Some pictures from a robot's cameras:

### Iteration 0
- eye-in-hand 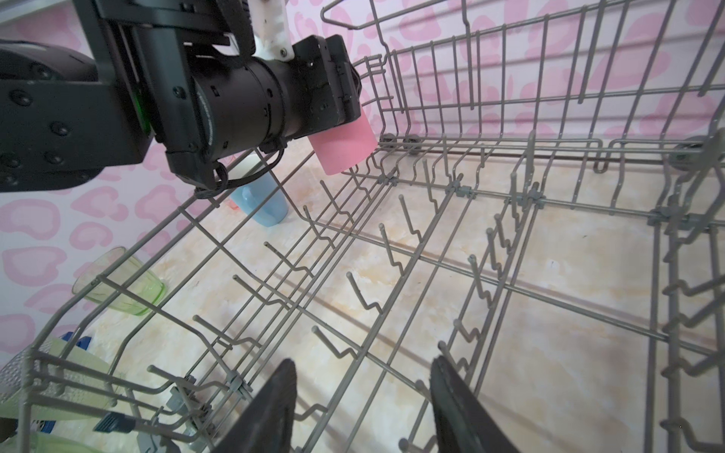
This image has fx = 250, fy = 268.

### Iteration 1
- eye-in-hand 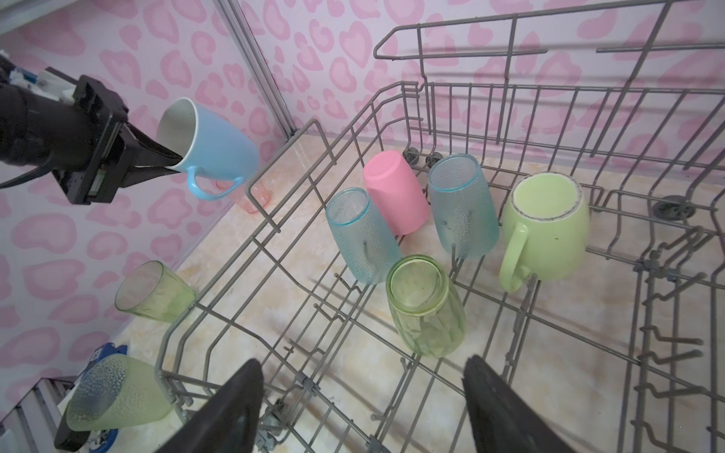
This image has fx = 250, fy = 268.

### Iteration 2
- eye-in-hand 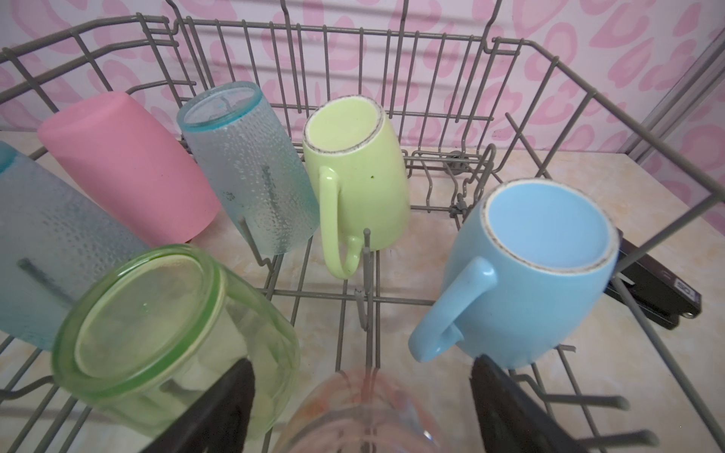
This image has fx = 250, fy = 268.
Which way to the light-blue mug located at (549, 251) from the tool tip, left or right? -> right
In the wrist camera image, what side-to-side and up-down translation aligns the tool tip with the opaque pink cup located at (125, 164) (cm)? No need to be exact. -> 16 to the left and 5 up
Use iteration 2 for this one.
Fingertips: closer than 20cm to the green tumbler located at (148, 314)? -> yep
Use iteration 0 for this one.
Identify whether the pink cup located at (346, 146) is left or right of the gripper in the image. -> left
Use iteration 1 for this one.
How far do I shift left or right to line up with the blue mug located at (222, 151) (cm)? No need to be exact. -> 17 to the left
